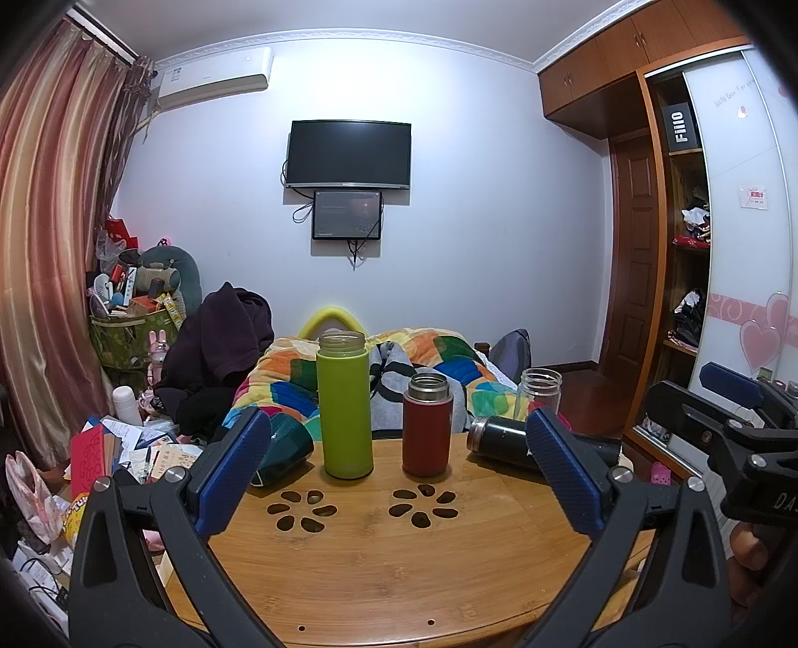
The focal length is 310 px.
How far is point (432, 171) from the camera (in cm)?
178.7
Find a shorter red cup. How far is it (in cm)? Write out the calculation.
Pixel: (428, 424)
Edges: (402, 422), (452, 424)
Size in the image = √((452 - 402)² + (424 - 422)²) = 50 px
True size ≈ 6.0 cm
Distance from the camera = focal length · true size / size in the image = 310 · 6.0 / 50 = 37.2 cm
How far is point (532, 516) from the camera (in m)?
0.266
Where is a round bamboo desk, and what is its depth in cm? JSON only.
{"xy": [379, 563], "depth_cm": 21.6}
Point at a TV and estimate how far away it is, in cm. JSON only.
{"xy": [349, 154], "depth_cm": 162.0}
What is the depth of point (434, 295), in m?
1.975
